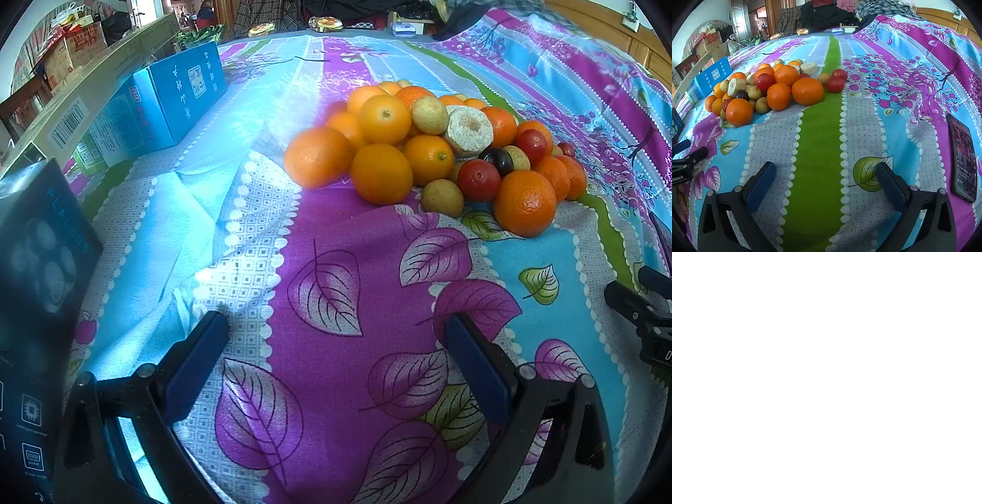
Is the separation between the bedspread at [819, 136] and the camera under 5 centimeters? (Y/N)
N

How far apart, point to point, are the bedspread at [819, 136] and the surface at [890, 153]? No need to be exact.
around 8 centimeters

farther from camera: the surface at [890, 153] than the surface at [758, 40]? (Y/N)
N

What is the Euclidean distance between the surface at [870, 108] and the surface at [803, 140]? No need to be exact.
around 10 centimeters

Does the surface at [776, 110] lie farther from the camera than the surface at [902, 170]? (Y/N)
Y

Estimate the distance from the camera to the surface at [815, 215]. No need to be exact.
around 8 centimeters

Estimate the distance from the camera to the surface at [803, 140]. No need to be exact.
around 12 centimeters

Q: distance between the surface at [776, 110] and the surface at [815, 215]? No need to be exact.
around 14 centimeters

